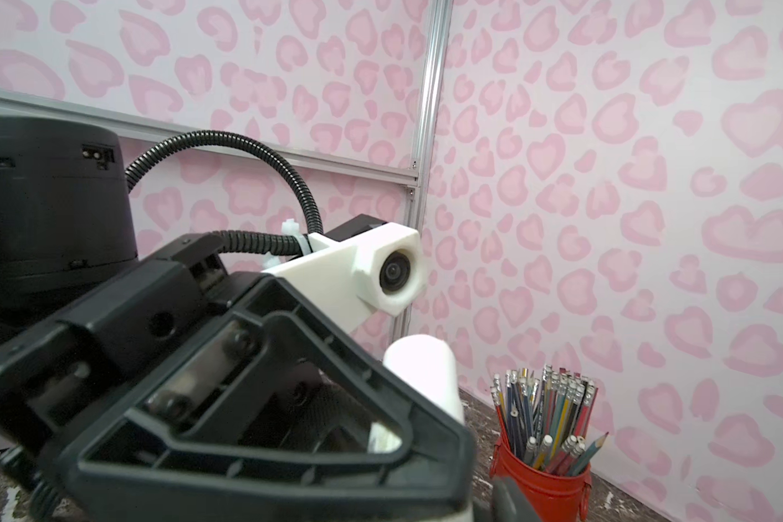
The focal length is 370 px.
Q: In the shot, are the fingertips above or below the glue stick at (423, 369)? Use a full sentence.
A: In the shot, the fingertips are below the glue stick at (423, 369).
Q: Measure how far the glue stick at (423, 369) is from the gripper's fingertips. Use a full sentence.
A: Measured from the fingertips, the glue stick at (423, 369) is 1 inch away.
